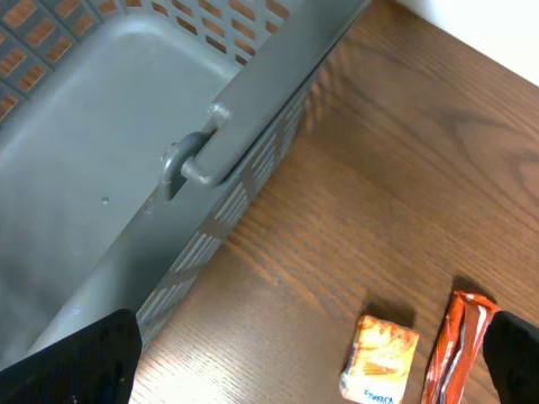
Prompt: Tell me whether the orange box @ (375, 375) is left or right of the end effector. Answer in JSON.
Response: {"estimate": "right"}

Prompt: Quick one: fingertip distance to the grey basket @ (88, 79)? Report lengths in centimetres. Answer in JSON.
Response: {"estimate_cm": 41.0}

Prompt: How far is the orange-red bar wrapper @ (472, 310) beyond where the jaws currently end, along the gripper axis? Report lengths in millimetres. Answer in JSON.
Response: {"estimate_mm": 199}

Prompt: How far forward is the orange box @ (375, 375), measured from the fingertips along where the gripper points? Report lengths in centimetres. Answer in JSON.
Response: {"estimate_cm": 15.1}

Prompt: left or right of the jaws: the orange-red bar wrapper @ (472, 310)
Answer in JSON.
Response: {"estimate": "right"}

